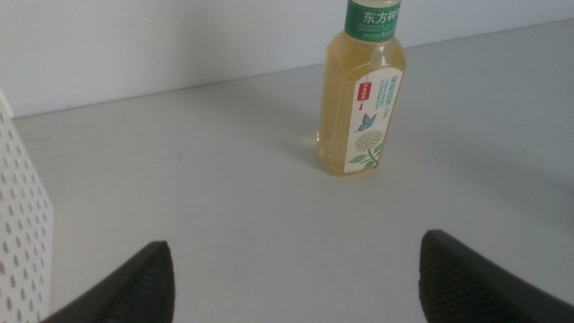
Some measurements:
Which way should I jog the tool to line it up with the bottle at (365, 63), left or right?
right

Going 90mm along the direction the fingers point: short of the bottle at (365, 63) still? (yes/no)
yes

